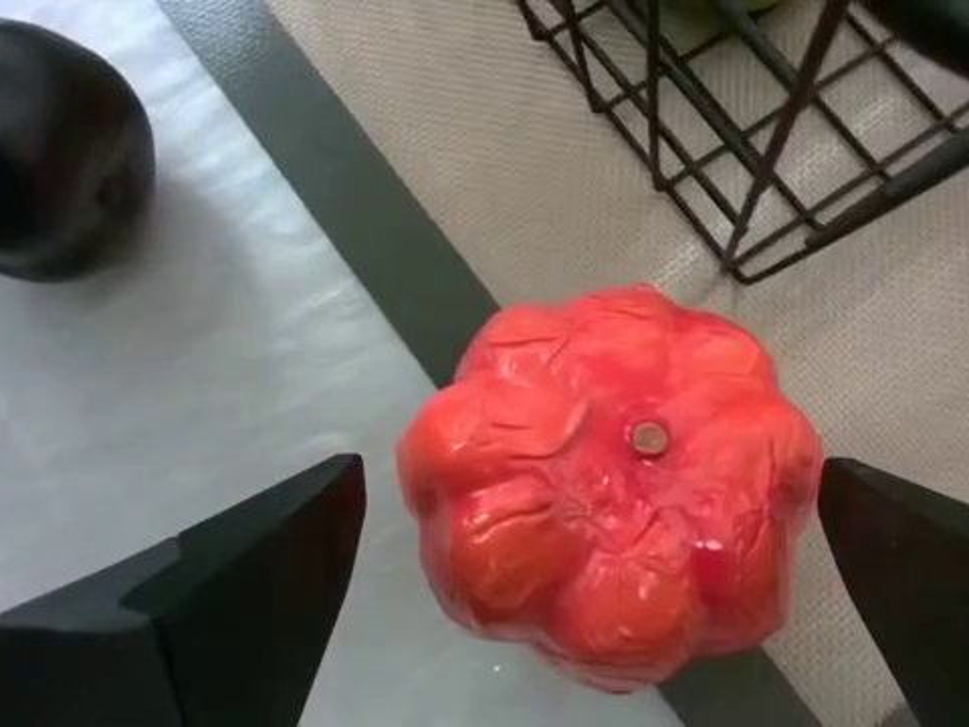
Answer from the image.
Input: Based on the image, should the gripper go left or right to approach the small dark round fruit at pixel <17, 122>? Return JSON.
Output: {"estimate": "left"}
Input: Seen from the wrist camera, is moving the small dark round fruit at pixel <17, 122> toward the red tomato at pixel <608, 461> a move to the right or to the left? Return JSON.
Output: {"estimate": "right"}
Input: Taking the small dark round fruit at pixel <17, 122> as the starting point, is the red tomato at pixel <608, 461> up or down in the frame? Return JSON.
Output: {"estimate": "down"}
